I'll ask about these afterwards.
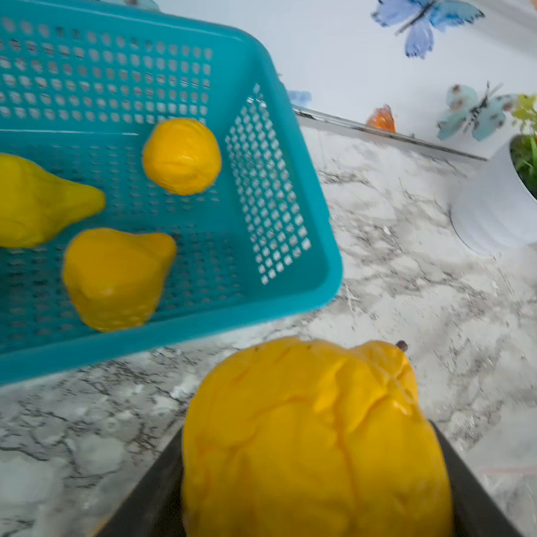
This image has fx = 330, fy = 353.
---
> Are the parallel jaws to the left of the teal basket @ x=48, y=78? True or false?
false
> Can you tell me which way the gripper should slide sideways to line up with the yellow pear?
left
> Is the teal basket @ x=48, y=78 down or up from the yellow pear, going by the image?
up
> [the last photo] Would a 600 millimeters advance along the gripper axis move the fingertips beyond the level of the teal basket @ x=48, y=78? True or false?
true
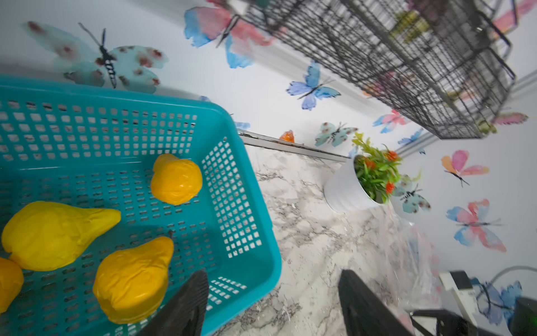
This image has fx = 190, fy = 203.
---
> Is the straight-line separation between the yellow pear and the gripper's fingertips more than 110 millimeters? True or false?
true
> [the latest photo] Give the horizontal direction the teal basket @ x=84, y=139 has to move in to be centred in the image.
right
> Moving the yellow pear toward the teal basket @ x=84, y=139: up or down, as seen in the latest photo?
up
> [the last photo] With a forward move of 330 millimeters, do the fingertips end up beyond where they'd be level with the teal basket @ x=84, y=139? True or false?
true
